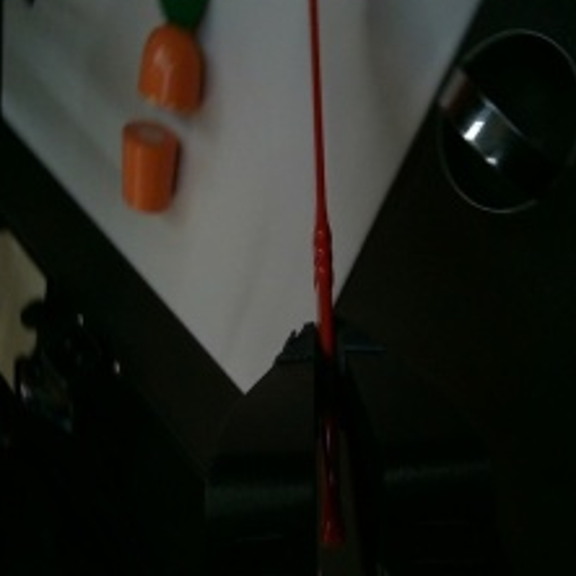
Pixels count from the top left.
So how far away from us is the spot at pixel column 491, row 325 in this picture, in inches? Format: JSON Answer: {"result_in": 8.0}
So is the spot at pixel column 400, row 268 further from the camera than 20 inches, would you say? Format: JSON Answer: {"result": false}
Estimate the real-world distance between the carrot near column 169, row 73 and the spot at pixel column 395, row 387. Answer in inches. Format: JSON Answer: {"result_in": 8.4}
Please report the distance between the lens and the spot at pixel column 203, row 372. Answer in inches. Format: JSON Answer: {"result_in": 13.1}
